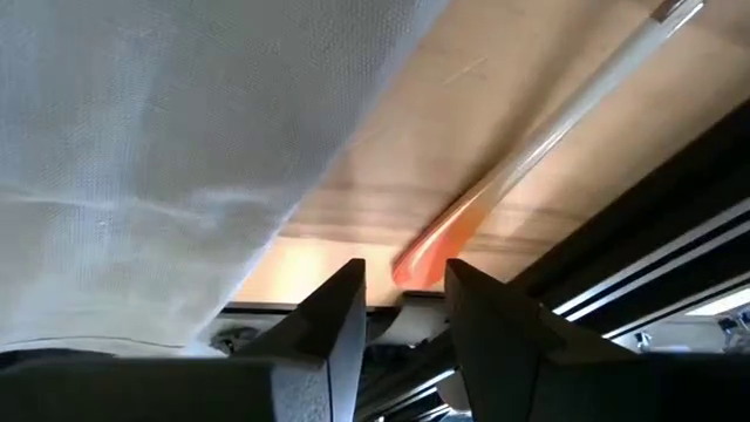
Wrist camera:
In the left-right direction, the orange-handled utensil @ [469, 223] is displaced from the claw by 2.0 cm to the right.
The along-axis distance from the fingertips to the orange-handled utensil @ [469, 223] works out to 1.6 cm.
